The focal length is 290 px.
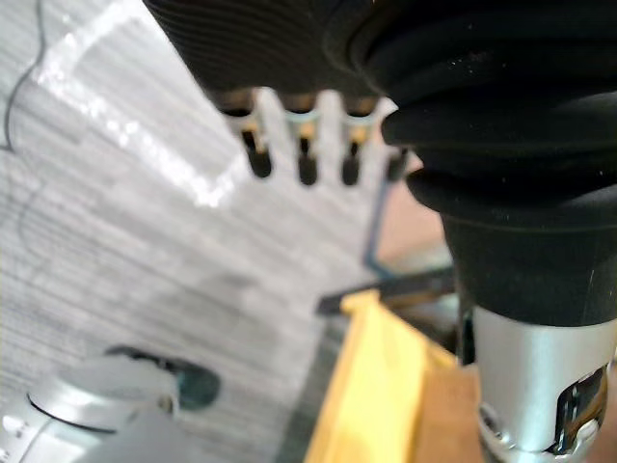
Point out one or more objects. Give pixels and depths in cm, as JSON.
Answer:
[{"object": "floor", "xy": [116, 221], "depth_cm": 50.3}]

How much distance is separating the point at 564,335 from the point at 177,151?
661mm

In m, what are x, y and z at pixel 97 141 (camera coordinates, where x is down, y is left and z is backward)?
(-0.177, 0.389, -0.520)

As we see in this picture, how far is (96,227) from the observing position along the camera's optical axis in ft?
1.595

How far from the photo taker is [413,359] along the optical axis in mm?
514

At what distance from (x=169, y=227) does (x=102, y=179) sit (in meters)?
0.130

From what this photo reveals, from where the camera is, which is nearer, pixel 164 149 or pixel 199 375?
pixel 199 375

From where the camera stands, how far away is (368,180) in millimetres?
905

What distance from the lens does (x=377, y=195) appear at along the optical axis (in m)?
0.844

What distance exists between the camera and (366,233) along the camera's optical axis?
78.1cm

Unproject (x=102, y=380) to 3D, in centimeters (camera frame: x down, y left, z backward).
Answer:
(10.9, 17.0, -23.3)

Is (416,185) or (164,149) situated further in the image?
(164,149)

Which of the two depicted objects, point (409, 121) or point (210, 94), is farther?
point (210, 94)

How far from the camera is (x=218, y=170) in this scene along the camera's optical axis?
63.3 cm

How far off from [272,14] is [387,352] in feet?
1.641

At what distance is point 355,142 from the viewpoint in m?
0.151

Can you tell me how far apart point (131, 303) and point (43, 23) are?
530mm

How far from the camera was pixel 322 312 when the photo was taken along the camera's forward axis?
64.8 centimetres
